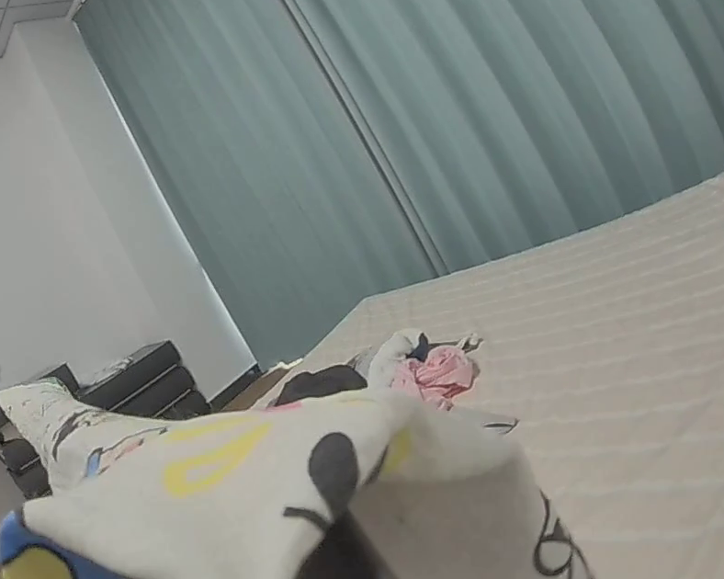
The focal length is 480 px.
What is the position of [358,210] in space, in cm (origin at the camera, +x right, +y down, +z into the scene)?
(-1.0, -36.4, 224.1)

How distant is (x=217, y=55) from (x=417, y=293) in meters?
1.579

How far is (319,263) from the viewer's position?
2529 millimetres

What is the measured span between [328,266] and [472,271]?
95.6 centimetres

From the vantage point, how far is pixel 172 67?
2.378 meters

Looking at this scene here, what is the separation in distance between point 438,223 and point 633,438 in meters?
1.487

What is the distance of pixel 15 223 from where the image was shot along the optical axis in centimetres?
245.7

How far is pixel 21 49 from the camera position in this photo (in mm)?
2333

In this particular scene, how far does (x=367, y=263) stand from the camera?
2363 millimetres

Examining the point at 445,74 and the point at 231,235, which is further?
the point at 231,235

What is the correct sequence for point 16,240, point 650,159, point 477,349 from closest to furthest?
point 477,349 → point 650,159 → point 16,240

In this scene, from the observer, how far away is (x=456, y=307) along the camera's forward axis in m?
1.535

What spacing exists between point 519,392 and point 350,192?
1.460 metres

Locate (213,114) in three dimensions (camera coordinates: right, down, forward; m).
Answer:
(-0.798, -0.953, 2.398)

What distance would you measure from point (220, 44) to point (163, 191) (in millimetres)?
1168

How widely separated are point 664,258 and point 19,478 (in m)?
2.764

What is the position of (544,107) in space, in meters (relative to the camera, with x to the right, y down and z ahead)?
(0.687, -0.627, 1.644)

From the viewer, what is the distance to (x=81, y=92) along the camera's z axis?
258.1cm

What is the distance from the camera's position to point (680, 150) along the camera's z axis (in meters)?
1.498

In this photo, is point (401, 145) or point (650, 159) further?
point (401, 145)

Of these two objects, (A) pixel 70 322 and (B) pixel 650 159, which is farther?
(A) pixel 70 322

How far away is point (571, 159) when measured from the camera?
1.693 meters

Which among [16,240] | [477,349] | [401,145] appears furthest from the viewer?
[16,240]
